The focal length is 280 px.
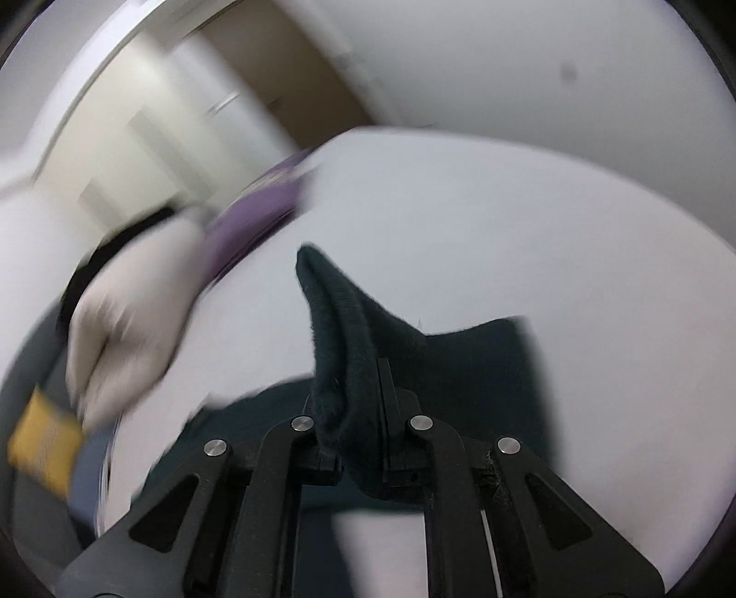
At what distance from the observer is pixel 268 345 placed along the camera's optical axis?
47.1 centimetres

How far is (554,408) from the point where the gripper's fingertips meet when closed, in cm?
16.0

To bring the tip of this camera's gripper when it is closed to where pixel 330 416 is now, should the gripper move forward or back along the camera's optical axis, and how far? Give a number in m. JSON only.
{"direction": "back", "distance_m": 0.048}

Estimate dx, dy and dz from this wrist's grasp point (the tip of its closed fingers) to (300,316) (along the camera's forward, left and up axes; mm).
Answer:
(339, 113, 6)

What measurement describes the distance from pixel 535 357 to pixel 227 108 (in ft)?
9.094

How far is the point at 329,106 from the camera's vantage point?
86.11 inches

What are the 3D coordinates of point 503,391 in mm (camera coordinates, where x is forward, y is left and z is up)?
(202, -110, -75)

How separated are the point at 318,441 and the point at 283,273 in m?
0.567

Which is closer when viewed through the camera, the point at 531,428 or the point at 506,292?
the point at 531,428

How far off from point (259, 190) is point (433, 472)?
92.6cm

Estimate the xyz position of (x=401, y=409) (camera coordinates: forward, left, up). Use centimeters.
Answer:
(9.0, -1.2, -3.7)

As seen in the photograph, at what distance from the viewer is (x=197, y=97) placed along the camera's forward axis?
1511 mm

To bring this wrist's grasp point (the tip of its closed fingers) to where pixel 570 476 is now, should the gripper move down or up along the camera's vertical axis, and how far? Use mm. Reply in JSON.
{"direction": "down", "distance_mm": 94}

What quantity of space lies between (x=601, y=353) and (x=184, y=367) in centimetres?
84.3

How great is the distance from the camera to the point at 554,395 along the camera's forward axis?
0.595 ft

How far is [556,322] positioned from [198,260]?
113.3cm

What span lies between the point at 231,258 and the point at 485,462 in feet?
2.753

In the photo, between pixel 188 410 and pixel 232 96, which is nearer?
pixel 188 410

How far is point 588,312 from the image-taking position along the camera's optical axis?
0.202m

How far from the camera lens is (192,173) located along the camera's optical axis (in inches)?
69.63

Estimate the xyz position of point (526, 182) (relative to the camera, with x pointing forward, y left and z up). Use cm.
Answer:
(35.0, -23.6, 17.2)

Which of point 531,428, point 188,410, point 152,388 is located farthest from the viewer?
point 152,388

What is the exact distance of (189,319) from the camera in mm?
850

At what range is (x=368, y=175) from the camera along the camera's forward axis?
683mm

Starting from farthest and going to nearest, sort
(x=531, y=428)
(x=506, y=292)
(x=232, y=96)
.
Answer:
(x=232, y=96) → (x=506, y=292) → (x=531, y=428)

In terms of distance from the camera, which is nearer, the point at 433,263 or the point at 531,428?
the point at 531,428

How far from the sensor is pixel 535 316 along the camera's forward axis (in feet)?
0.774
